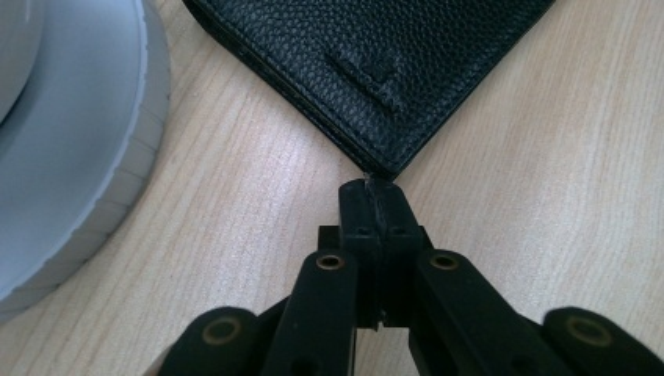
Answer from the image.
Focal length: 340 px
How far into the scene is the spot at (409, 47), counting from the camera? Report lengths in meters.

Roughly 0.107 m

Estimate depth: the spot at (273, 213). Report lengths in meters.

Roughly 0.111 m

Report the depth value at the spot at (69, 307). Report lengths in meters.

Roughly 0.103 m

